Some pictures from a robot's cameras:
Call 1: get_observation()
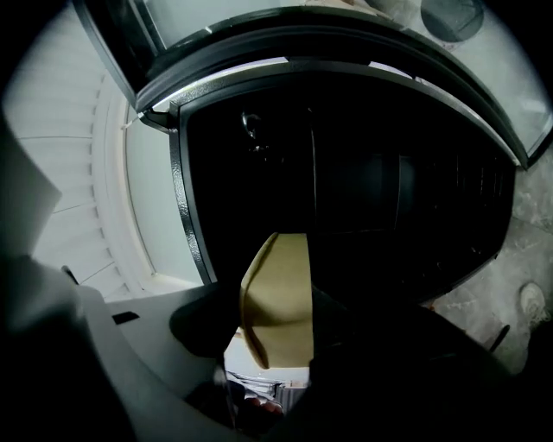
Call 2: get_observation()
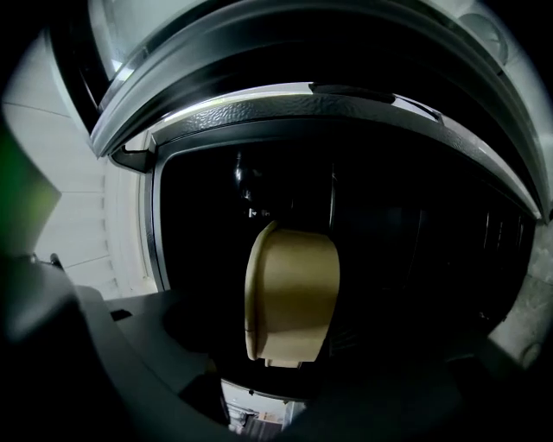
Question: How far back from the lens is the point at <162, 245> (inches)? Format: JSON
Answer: {"estimate_in": 3.8}

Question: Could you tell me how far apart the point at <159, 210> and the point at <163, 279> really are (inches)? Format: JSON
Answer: {"estimate_in": 2.8}

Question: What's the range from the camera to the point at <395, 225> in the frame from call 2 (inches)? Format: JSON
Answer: {"estimate_in": 12.3}

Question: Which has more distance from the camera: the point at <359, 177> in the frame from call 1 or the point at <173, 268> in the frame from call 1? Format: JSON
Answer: {"estimate": "point at <173, 268> in the frame from call 1"}

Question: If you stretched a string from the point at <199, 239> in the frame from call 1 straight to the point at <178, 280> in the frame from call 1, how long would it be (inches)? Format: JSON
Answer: {"estimate_in": 58.1}

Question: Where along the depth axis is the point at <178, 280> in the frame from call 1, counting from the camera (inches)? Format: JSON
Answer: {"estimate_in": 43.2}

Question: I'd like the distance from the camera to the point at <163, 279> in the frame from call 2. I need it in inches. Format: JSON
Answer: {"estimate_in": 4.0}

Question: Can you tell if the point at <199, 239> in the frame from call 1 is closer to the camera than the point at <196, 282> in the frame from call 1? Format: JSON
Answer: {"estimate": true}

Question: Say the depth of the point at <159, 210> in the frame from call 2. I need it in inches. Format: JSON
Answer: {"estimate_in": 3.7}

